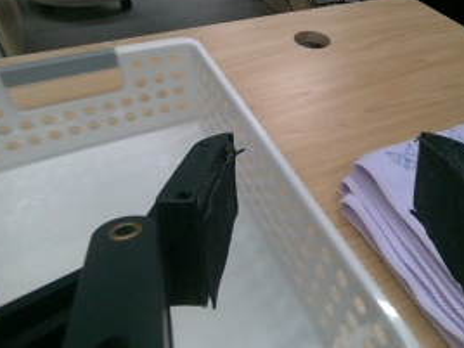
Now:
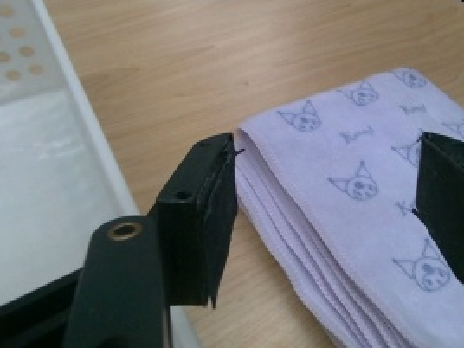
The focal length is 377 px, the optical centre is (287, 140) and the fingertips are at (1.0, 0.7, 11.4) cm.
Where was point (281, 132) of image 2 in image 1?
[391, 169]
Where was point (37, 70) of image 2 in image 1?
[181, 104]
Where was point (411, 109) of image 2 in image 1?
out of view
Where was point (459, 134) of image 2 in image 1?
out of view
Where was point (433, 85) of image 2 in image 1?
out of view
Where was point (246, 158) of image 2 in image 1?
[361, 188]
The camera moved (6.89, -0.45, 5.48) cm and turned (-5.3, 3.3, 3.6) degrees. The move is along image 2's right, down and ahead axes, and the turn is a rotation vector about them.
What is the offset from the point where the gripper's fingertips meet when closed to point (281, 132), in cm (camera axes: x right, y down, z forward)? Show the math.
In image 1: (391, 169)
Lens distortion: small
Without the rotation = (391, 169) rotated by (5.3, -3.3, -3.6) degrees = (368, 128)
Shift in x = 368 − 281 = 87 px
Pixels from centre = 368 − 287 = 81 px
Depth = (focal length × move right − pixels from centre × move ahead) ÷ shift = (377 × 6.89 − 81 × 5.48) ÷ 87 = (2597.53 − 443.88) ÷ 87 = 2153.65 ÷ 87 = 24.8 cm
Right of the camera = (x − centre x) × depth ÷ focal length = (281 − 287) × 24.8 ÷ 377 = -0.4 cm
Down from the camera = (y − centre y) × depth ÷ focal length = (132 − 140) × 24.8 ÷ 377 = -0.5 cm
Offset = (right, down, depth) − fingertips = (-0.4, -0.5, 24.8) − (1.0, 0.7, 11.4) = (-1.4, -1.2, 13.4) cm
Would the fingertips close on that exact spot? no
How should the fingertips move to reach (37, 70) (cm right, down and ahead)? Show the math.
In image 1: (181, 104)
Lens distortion: small
Without the rotation = (181, 104) rotated by (5.3, -3.3, -3.6) degrees = (152, 75)
Shift in x = 152 − 37 = 115 px
Pixels from centre = 152 − 287 = -135 px
Depth = (focal length × move right − pixels from centre × move ahead) ÷ shift = (377 × 6.89 − (-135) × 5.48) ÷ 115 = (2597.53 − (-739.8)) ÷ 115 = 3337.33 ÷ 115 = 29.0 cm
Right of the camera ≈ -19.5 cm
Down from the camera ≈ -5.5 cm
Offset = (right, down, depth) − fingertips = (-19.5, -5.5, 29.0) − (1.0, 0.7, 11.4) = (-20.5, -6.2, 17.6) cm
Would the fingertips close on that exact spot? no
